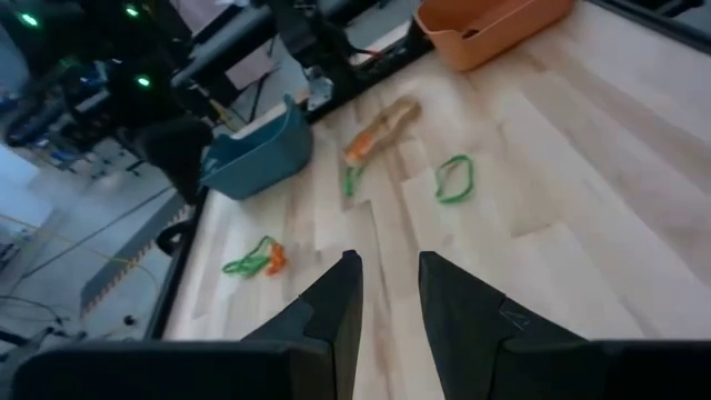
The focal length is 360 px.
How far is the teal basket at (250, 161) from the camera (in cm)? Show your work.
True span ≈ 20.1 cm
Opposite edges: (207, 185), (308, 123)
Span in the image = sqrt((308 - 207)^2 + (185 - 123)^2) = 119 px
Distance = focal length * true span / span in the image = 360 * 20.1 / 119 = 60.8 cm
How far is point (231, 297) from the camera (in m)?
0.495
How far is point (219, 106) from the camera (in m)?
1.166
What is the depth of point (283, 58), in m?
4.143
